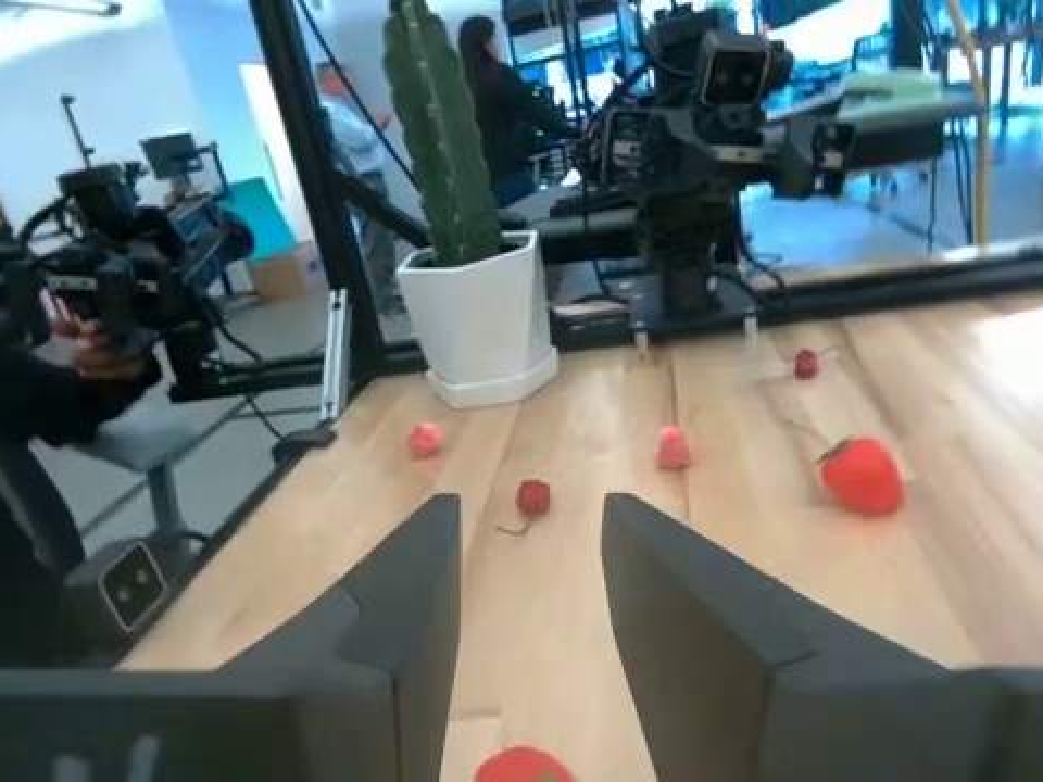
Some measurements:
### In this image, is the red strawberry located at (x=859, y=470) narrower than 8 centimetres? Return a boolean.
True

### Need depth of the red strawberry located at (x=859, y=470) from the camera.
15.5 inches

